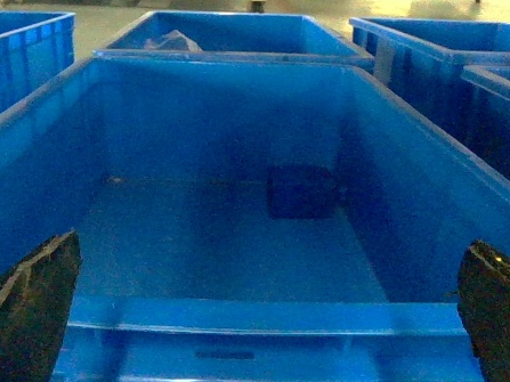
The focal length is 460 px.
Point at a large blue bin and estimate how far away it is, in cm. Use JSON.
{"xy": [236, 37], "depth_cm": 98.6}
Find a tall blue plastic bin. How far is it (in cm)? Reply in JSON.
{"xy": [421, 54], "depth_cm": 65.7}
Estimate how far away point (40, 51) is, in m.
0.808
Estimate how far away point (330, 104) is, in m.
0.550
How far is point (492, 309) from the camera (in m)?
0.088
